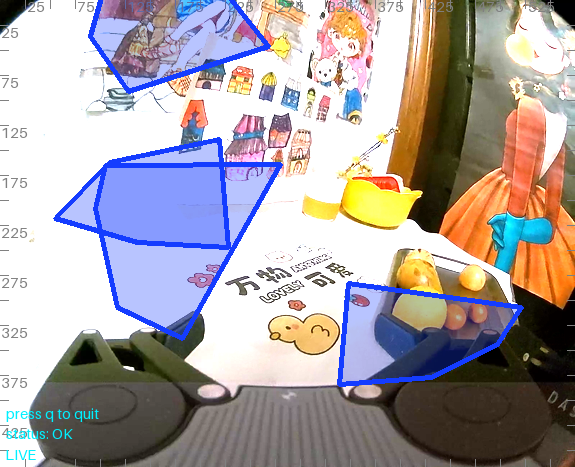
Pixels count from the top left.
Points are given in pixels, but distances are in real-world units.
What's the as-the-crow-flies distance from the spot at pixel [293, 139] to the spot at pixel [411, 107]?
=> 40.5 centimeters.
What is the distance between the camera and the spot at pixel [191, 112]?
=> 32.1 centimeters.
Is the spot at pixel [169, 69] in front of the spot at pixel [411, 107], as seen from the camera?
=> Yes.
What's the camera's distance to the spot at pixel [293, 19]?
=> 35.2 centimeters.
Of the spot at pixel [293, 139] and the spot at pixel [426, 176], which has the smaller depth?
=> The spot at pixel [293, 139].
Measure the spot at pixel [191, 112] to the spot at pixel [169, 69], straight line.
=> 7.4 centimeters.
